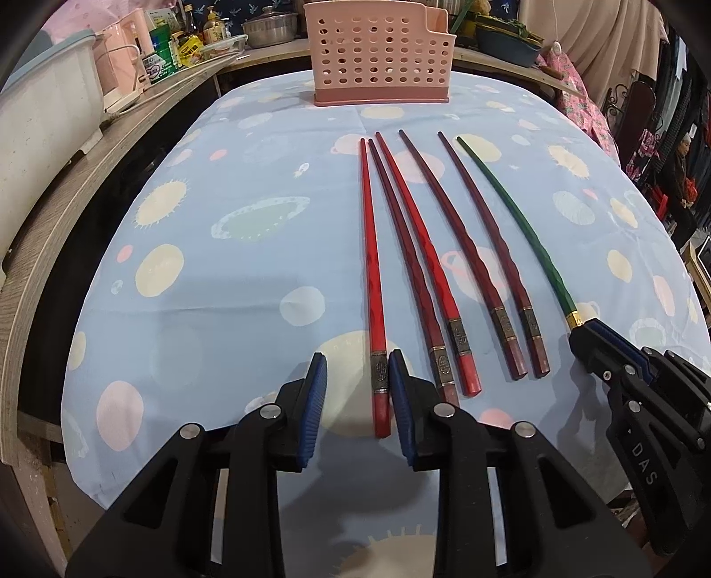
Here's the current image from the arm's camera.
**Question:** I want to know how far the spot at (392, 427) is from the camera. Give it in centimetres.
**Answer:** about 11.1 centimetres

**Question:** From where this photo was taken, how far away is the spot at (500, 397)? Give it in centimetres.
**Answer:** about 11.3 centimetres

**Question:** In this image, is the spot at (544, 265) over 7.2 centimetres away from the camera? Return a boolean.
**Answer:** true

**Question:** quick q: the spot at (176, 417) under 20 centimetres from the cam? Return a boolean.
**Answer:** true

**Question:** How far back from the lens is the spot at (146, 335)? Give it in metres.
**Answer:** about 0.135 metres

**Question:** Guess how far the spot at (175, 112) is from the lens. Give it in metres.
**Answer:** about 0.376 metres

